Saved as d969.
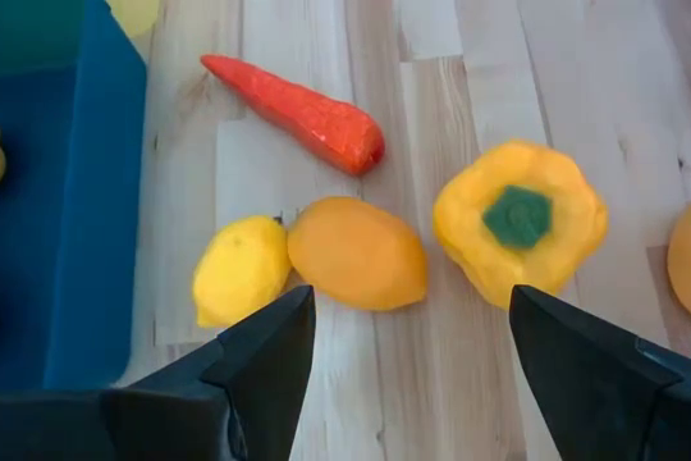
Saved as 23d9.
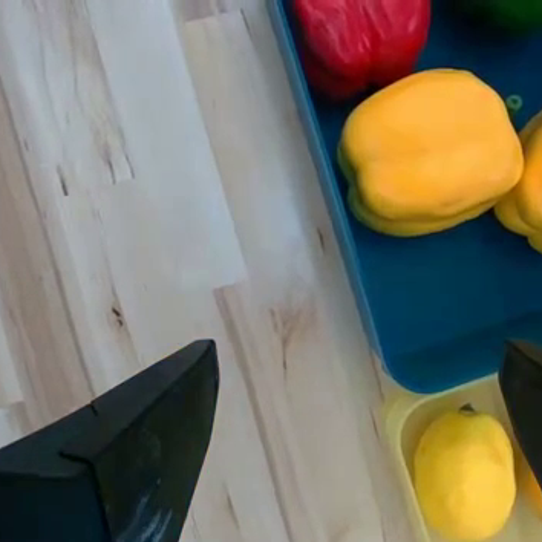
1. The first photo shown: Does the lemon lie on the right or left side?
Left
